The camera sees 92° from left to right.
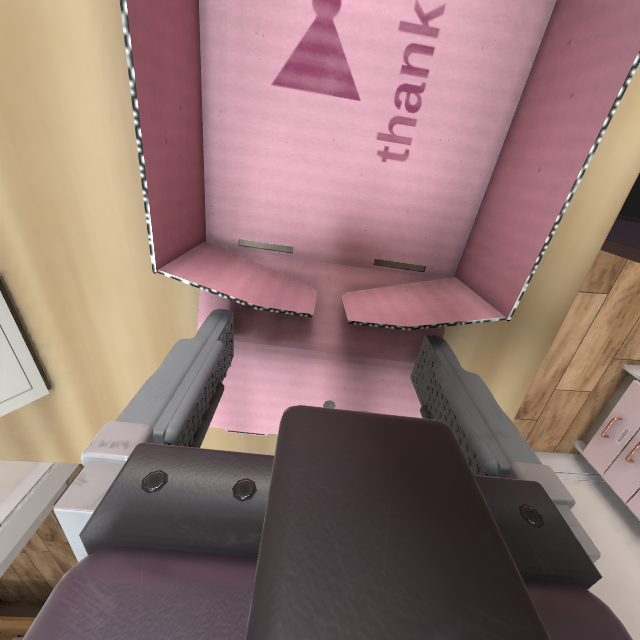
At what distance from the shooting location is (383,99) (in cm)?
13.7

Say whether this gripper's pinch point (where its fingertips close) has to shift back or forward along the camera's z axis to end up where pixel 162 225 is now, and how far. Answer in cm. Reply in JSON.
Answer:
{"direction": "back", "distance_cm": 3.7}

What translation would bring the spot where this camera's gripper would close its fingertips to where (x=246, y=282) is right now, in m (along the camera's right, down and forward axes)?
(-0.038, -0.031, -0.013)

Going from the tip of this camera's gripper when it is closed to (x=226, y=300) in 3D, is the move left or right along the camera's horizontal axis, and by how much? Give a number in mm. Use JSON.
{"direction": "left", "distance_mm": 57}

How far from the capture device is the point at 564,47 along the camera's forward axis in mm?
115

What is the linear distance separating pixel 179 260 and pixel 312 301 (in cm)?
6.5

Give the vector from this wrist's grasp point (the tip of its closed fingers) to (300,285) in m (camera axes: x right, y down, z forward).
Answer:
(-0.014, -0.032, 0.010)

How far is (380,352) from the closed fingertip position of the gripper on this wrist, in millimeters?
42

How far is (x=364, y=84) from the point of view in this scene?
0.134 metres

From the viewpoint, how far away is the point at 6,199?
0.521ft

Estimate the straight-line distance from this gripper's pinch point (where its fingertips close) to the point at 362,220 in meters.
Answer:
0.068

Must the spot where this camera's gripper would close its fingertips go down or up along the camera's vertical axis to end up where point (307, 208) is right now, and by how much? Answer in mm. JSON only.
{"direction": "up", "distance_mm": 71}

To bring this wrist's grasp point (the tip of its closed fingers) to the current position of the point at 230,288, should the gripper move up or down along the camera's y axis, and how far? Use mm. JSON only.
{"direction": "up", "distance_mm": 27}

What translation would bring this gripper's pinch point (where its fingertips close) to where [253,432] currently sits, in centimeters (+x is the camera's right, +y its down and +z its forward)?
(-4.5, 5.6, 3.0)

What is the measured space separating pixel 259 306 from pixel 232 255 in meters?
0.048

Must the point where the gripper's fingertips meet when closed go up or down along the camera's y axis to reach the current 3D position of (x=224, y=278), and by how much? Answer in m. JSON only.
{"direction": "up", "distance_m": 0.032}

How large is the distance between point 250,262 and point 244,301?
4.3cm

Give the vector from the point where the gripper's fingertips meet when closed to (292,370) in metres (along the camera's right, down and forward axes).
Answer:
(-0.020, 0.017, 0.025)

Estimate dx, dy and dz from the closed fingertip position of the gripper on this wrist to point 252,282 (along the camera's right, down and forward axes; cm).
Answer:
(-3.6, -3.1, -1.0)

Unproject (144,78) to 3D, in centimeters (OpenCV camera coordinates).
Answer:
(-5.5, -7.6, 9.7)
